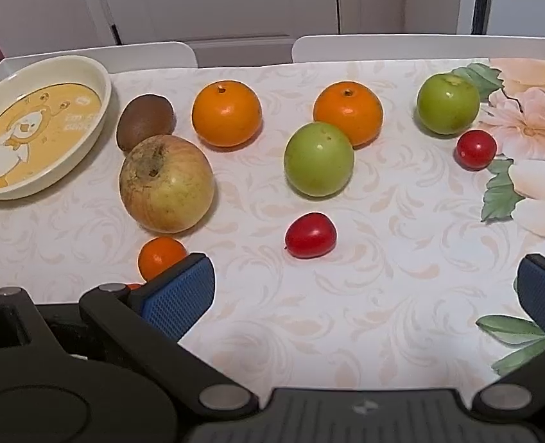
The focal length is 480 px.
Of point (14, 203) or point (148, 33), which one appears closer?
point (14, 203)

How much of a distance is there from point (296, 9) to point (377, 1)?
0.818 feet

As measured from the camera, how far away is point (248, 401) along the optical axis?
0.209ft

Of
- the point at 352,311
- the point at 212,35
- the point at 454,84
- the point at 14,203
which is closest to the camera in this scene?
the point at 352,311

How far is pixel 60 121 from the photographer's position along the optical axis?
0.481 meters

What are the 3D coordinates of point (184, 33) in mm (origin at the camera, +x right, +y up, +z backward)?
(-309, 606, -1487)

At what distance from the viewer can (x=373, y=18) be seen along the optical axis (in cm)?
134.1

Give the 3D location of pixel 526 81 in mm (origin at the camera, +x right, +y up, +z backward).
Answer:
(249, 135, -410)

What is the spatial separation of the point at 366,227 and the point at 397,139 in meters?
0.096

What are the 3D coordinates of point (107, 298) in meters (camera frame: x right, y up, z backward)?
(-0.034, -0.017, -0.094)

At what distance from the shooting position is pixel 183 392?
6.6cm

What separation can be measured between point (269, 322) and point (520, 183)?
0.745 feet

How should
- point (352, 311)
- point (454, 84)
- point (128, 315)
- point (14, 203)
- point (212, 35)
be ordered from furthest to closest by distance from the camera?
point (212, 35) > point (14, 203) > point (454, 84) > point (352, 311) > point (128, 315)

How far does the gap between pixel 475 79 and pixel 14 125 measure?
507mm

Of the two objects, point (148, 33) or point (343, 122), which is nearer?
point (343, 122)

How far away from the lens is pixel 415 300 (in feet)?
1.031

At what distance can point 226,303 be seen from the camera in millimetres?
338

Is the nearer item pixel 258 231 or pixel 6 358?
pixel 6 358

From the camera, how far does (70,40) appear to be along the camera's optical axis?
4.490 ft

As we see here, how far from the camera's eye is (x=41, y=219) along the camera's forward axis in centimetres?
41.0

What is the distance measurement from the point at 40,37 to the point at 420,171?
1263 mm

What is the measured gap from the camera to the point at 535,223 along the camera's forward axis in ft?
1.073

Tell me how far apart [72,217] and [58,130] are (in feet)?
0.404
